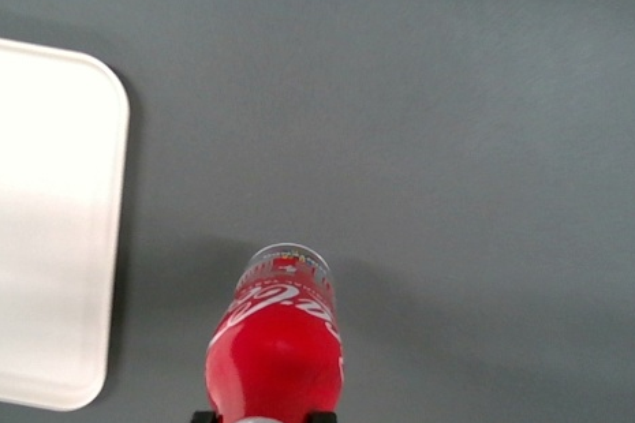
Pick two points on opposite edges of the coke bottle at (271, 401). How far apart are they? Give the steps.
Real span ≈ 4.1 cm
Edge pixels: (209, 400), (336, 404)
Span in the image = √((336 - 209)² + (404 - 400)²) = 127 px
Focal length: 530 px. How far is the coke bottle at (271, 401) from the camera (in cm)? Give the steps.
Distance = focal length × real span / span in the image = 530 × 4.1 / 127 = 17.1 cm
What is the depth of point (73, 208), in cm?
38.1
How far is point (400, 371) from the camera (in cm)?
41.2
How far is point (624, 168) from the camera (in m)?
0.369
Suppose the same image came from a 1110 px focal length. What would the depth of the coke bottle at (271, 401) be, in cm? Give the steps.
Distance = focal length × real span / span in the image = 1110 × 4.1 / 127 = 35.8 cm
